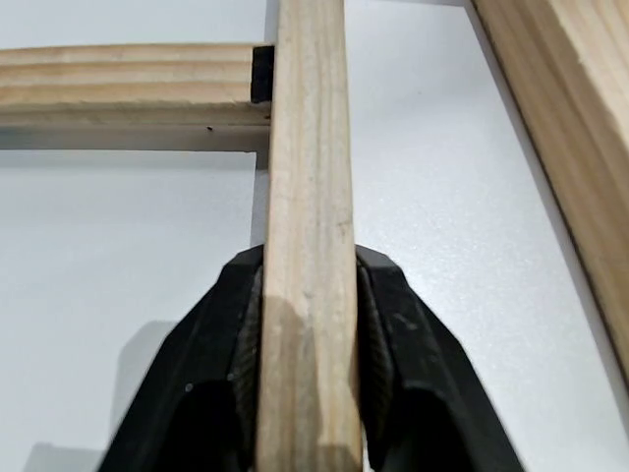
extra depth of point (237, 136) over point (127, 345) (centimetres) = 2.1
estimated 3D distance, point (189, 153) to point (127, 345) (centimetres) = 7.5
camera depth of point (112, 380) (centimetres) = 9.8
point (237, 136) ↔ point (112, 380) distance (centimetres) = 9.9
foreground pick, point (416, 36) vs point (580, 21) = point (580, 21)
point (52, 324) camera range (centimetres) = 10.3
point (189, 153) camera depth (centimetres) = 12.2
